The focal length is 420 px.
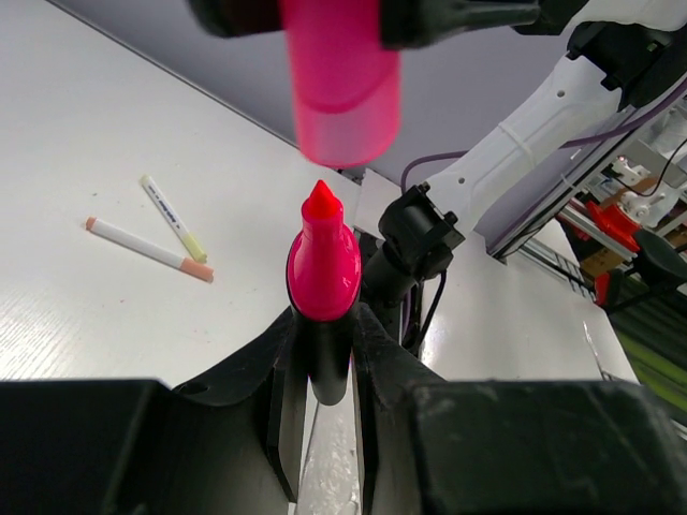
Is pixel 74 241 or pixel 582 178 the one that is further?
pixel 582 178

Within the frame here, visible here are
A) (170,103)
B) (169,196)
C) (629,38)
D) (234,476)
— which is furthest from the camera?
(170,103)

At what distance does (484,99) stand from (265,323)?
50.3 cm

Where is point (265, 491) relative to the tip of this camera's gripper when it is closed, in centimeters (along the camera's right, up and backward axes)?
(-0.7, -2.0, 8.3)

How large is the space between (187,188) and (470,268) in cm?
48.1

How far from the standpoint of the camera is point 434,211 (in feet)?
1.456

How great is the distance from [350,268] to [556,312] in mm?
817

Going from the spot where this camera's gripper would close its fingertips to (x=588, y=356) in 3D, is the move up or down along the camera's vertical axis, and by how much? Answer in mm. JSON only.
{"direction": "down", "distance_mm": 151}

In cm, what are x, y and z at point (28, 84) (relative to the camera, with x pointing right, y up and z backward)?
(-36.2, 20.4, -47.3)

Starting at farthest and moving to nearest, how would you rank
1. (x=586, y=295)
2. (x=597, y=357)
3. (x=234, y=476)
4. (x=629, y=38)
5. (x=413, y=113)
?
(x=586, y=295) → (x=597, y=357) → (x=413, y=113) → (x=629, y=38) → (x=234, y=476)

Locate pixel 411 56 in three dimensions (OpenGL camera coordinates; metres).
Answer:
(0.100, 0.318, -0.641)

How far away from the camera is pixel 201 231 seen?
18.24 inches

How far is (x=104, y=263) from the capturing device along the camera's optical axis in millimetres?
376

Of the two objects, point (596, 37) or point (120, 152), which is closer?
point (596, 37)

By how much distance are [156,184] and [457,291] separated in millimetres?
456

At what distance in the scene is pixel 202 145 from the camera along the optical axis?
56.7 cm

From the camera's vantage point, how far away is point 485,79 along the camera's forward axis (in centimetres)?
64.7

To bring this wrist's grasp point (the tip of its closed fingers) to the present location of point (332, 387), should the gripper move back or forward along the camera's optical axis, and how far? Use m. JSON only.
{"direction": "back", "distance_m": 0.020}

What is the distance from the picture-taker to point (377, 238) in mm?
623

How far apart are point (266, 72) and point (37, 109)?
342mm

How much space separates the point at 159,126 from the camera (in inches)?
21.46

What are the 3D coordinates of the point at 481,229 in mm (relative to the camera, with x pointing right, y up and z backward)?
(263, 67, -816)

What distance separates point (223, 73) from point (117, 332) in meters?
0.511

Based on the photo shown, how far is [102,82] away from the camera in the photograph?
54.3 cm

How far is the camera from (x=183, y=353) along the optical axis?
359 millimetres

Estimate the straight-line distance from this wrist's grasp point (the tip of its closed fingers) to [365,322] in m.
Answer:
0.032
